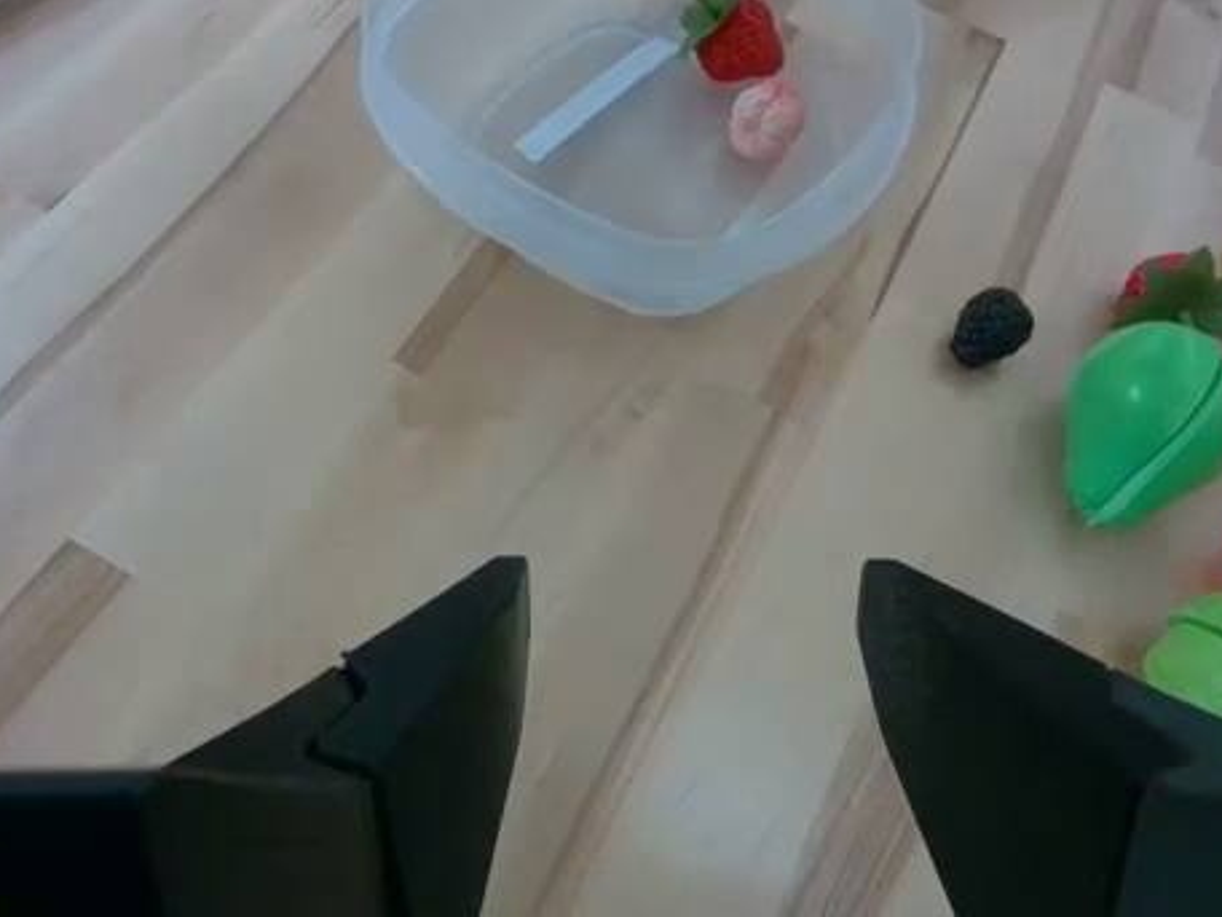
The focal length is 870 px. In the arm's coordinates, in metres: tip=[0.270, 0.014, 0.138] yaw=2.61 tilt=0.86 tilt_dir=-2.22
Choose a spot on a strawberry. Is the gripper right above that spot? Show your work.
Strawberry: pixel (743, 30)
Going straight down, the gripper lands at: (593, 765)
Error right in the image ~ 0.048 m
Error up in the image ~ 0.245 m
Image right, in the arm's axes = (cos(yaw), sin(yaw)) = (cos(2.61), sin(2.61)) = (-0.862, 0.507)
Image up, in the arm's axes = (-sin(yaw), cos(yaw)) = (-0.507, -0.862)
Move = error right * image right + error up * image up = 0.048 * (-0.862, 0.507) + 0.245 * (-0.507, -0.862) = (-0.166, -0.187) m
Goal = tip + move = (0.270, 0.014) + (-0.166, -0.187) = (0.104, -0.173) m
Length of the move = sqrt((-0.166)**2 + (-0.187)**2) = 0.250 m
Lined up (within 0.02 m)? 0.250 >= 0.02, so no
